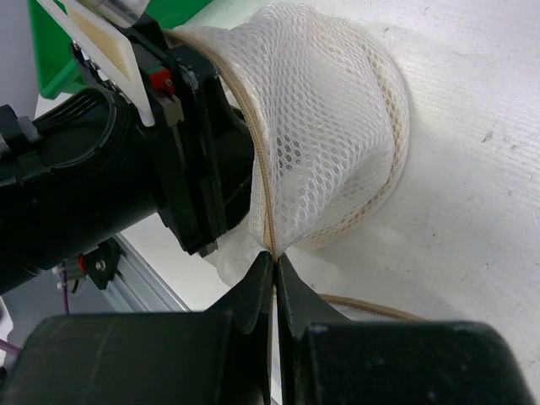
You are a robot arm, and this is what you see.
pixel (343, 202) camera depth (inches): 8.0
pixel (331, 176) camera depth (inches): 5.8
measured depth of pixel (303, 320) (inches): 3.0
